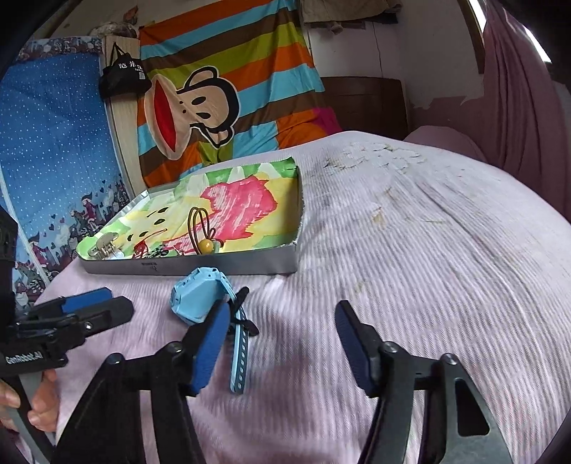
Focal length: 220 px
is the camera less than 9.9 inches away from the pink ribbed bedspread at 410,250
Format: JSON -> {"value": true}
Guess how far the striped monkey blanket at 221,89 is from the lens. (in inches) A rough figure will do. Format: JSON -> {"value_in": 46}
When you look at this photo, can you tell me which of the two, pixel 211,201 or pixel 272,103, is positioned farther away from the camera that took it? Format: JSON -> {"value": "pixel 272,103"}
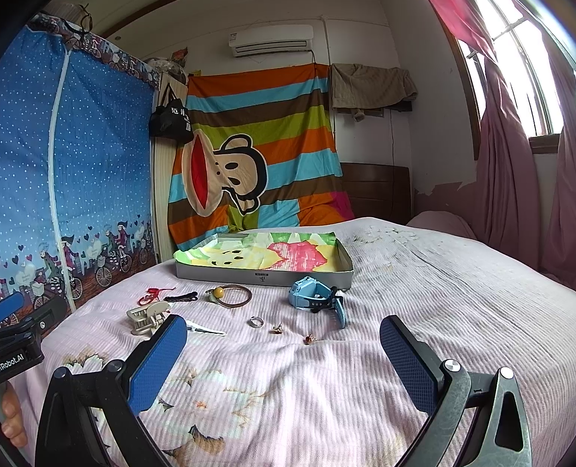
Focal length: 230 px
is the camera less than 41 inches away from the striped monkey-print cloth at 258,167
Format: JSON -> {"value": false}
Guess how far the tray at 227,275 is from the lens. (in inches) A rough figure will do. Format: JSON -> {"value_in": 16}
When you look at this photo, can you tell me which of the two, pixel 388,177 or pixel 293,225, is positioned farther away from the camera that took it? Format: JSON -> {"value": "pixel 388,177"}
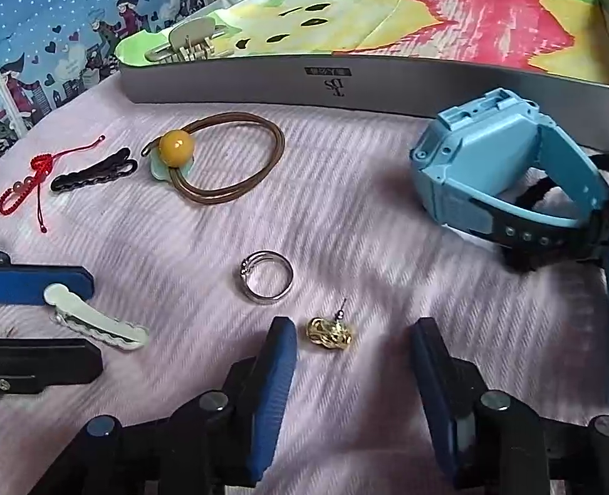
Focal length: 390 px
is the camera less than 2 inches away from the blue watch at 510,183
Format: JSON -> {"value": false}
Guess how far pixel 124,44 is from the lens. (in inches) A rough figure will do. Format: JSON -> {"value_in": 10}
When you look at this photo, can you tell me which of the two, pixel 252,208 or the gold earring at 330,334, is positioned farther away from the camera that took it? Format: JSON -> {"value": "pixel 252,208"}
